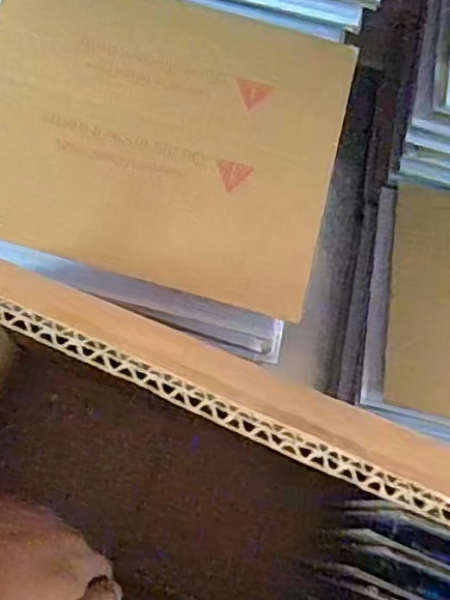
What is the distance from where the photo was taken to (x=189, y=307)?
38.4 cm

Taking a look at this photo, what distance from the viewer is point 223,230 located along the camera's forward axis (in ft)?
1.263

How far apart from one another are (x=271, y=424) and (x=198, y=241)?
213 mm

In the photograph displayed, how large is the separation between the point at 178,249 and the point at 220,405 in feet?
0.688

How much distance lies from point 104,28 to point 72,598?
32.1 cm

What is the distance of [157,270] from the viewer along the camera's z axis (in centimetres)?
38.0

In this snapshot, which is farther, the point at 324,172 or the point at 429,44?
the point at 429,44

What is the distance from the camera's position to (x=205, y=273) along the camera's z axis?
38.4 centimetres

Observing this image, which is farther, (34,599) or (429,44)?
(429,44)

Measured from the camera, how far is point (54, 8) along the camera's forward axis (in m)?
0.409

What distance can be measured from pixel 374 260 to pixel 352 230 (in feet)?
0.141

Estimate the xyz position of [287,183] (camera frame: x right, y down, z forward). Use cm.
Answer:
(3.6, -6.7, 38.9)

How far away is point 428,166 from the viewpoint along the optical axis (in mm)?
554

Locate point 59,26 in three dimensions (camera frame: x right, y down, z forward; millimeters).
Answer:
(-103, -171, 406)

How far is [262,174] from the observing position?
38.9cm

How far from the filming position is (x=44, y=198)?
0.375 meters

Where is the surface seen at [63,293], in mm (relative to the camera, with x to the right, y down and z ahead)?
(-71, -3, 295)

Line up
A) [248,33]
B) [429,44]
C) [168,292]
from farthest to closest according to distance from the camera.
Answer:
[429,44] > [248,33] > [168,292]

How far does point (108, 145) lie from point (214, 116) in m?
0.066

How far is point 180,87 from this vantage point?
406 millimetres

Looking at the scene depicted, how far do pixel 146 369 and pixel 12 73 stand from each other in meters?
0.276

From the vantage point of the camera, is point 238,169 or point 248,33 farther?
point 248,33

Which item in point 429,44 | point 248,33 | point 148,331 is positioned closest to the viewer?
point 148,331
